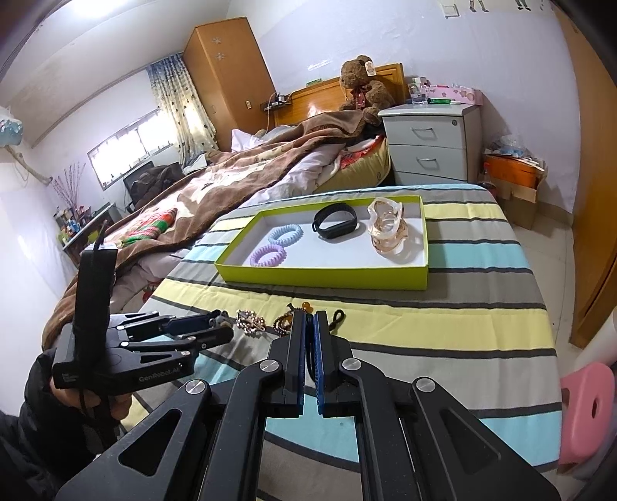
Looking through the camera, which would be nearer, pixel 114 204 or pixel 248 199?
pixel 248 199

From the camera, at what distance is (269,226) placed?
43.2 centimetres

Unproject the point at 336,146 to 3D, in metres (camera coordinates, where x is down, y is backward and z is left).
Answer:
(-0.511, -0.988, -0.132)

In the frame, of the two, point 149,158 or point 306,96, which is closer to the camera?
point 306,96

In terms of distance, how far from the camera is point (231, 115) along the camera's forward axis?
6.144 ft

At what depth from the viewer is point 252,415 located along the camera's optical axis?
54 millimetres

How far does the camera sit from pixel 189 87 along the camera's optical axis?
1969 millimetres

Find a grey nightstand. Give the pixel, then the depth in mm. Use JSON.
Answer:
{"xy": [428, 143], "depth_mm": 822}

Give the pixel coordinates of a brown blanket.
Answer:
[231,181]

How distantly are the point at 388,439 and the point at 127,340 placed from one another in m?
0.214

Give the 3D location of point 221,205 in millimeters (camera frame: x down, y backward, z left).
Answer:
(-188, -786, 299)

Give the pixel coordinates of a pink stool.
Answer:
(586, 409)

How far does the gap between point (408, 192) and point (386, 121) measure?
744 mm

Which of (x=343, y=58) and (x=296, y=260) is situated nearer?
(x=296, y=260)

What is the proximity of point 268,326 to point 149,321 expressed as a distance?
13.2cm

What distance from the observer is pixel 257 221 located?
0.414 meters

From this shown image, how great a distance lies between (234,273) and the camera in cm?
31.3

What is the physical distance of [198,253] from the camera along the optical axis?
45.4cm

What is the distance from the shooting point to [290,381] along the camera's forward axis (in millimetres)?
74

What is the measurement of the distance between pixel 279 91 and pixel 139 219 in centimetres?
176.5

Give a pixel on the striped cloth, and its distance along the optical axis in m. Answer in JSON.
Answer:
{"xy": [444, 328], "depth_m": 0.180}
